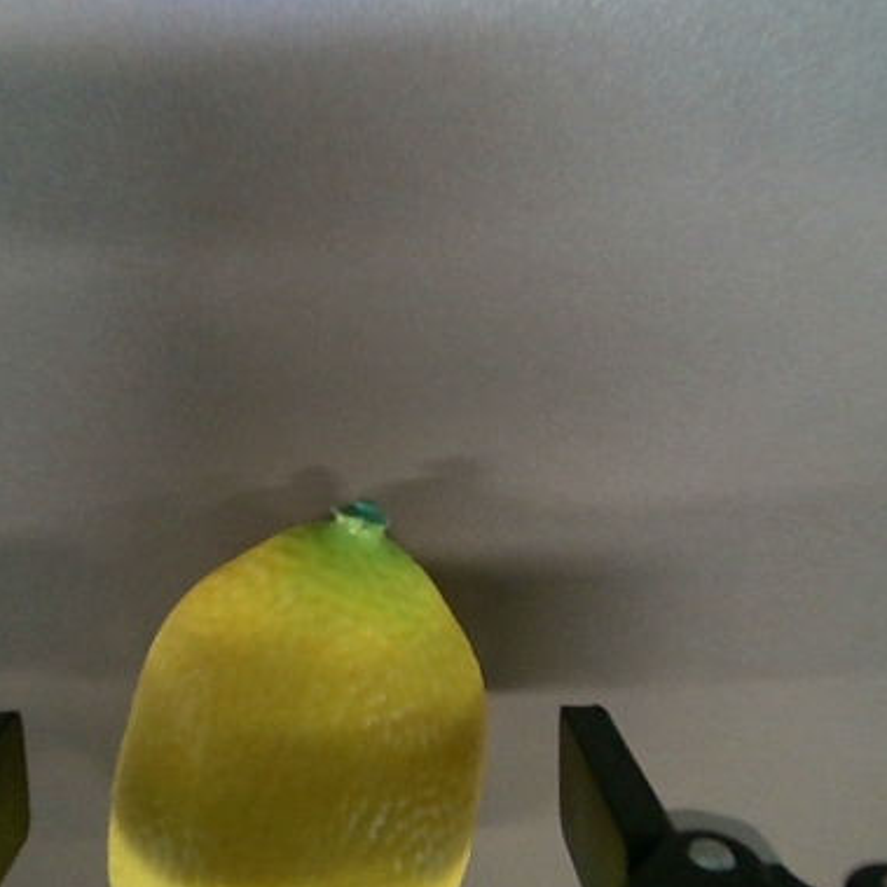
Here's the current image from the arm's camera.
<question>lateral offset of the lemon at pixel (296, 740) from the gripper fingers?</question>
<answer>0.2 centimeters to the right</answer>
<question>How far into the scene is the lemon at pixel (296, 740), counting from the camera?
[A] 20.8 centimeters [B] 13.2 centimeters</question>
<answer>B</answer>
